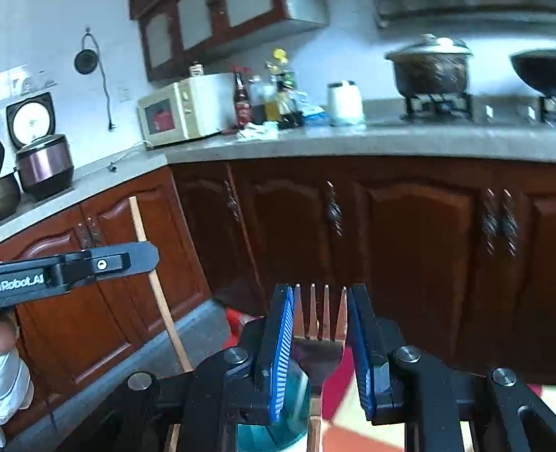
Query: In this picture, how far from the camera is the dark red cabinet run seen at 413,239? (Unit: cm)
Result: Approximately 71.2 cm
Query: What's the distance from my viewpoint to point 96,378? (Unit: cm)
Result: Approximately 107.7 cm
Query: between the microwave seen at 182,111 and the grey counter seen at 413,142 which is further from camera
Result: The microwave
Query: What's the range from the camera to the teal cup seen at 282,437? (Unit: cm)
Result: Approximately 29.2 cm
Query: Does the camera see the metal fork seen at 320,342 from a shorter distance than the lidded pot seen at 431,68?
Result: Yes
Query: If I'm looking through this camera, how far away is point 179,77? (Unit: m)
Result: Approximately 1.633 m
